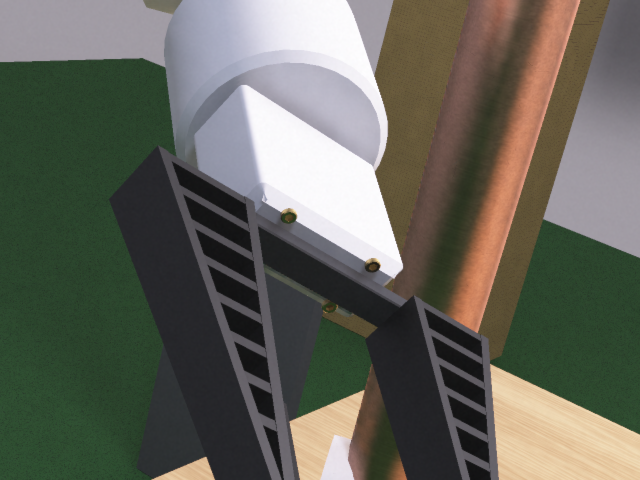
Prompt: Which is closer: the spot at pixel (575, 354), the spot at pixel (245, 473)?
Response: the spot at pixel (245, 473)

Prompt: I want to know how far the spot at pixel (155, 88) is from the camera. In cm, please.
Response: approx. 617.6 centimeters

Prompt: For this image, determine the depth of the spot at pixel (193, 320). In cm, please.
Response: approx. 33.0 centimeters

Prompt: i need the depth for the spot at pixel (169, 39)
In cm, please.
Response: approx. 47.6 centimeters

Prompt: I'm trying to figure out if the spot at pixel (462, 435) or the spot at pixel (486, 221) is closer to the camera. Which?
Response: the spot at pixel (462, 435)

